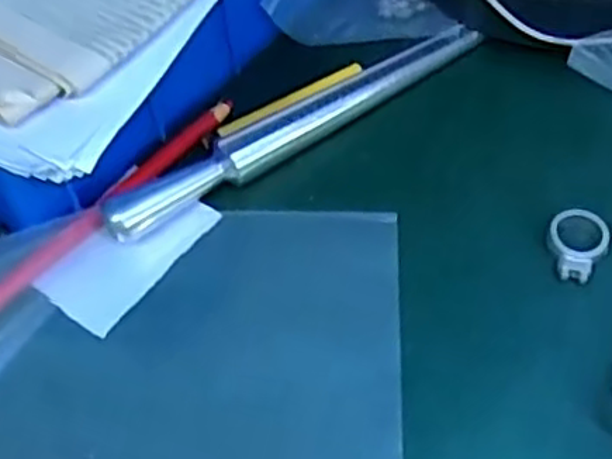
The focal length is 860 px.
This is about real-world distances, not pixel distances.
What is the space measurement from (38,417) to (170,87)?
162 millimetres

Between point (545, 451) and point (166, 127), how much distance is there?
0.739ft

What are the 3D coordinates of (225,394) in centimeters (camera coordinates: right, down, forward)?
(-3.3, 6.8, 35.3)

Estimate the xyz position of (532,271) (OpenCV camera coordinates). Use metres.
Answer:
(0.099, 0.018, 0.373)

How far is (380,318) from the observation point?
1.195ft

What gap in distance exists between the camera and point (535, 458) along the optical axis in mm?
325

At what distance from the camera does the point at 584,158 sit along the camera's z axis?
40.7 cm

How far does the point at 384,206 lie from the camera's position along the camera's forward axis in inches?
15.57

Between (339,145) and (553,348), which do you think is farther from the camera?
(339,145)

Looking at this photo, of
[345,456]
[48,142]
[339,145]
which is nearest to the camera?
[48,142]

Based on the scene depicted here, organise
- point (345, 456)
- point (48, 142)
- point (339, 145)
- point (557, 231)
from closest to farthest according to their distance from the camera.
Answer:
point (48, 142), point (345, 456), point (557, 231), point (339, 145)

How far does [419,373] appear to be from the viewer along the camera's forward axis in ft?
1.139

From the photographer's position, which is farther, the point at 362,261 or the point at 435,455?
the point at 362,261

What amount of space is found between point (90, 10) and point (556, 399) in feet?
0.781

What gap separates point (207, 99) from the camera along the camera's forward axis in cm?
42.9

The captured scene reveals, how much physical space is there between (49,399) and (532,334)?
199 millimetres

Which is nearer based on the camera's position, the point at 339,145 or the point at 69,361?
the point at 69,361

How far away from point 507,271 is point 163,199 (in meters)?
0.156

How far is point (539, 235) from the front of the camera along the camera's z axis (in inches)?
15.11

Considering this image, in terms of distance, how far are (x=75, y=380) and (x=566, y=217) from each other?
0.221 m

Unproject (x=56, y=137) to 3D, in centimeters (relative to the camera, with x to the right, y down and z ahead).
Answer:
(-8.8, -3.2, 30.3)

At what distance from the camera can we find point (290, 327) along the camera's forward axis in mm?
370

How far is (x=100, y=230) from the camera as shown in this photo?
389 millimetres
